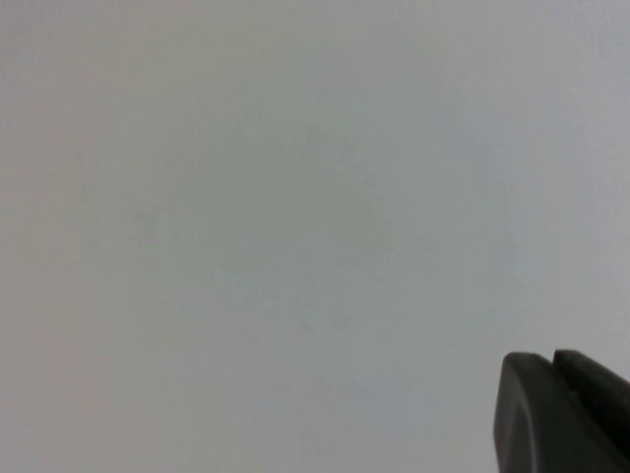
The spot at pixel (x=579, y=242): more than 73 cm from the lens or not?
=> nope
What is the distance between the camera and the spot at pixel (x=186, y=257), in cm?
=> 41.7 cm
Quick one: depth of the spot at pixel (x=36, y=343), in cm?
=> 42.4 cm
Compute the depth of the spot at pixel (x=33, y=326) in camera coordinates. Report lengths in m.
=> 0.423 m
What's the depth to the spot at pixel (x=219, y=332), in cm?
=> 43.2 cm
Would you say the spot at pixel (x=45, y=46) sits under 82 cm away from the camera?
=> yep
